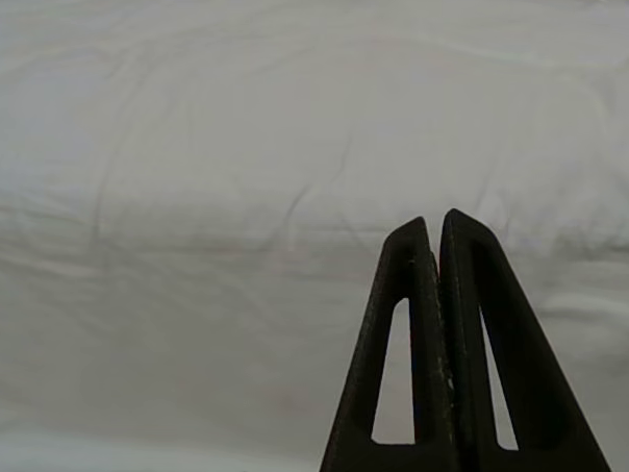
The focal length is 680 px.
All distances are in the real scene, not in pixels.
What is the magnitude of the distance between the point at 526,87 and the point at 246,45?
188 mm

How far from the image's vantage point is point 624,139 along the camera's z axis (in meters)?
0.38

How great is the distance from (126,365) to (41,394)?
7.9 centimetres

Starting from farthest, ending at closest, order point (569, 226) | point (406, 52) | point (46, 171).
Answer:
point (406, 52), point (46, 171), point (569, 226)

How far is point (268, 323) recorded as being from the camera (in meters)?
0.41

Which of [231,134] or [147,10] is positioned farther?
[147,10]

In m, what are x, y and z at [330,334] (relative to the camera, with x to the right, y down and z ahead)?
(0.010, 0.060, 0.409)

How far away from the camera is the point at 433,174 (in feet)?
1.23

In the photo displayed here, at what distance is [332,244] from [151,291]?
0.377 ft

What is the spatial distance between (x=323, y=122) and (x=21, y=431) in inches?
12.65

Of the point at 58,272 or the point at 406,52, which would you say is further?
the point at 406,52

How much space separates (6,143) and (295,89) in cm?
16.9

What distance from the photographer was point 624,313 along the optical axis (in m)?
0.38

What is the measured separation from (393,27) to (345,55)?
7.1cm

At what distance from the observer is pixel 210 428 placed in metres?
0.48

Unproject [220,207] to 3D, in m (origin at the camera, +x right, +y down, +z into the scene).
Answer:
(-0.051, -0.015, 0.382)

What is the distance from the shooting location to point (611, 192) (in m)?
0.36

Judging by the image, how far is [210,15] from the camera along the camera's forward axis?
52.4cm

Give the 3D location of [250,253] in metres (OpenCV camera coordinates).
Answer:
(-0.036, 0.010, 0.388)

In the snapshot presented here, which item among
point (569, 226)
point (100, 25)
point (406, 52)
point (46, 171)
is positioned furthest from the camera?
point (100, 25)

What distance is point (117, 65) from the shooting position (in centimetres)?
45.3

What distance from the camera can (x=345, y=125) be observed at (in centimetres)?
39.9

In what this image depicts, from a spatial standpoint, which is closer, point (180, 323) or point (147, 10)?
point (180, 323)
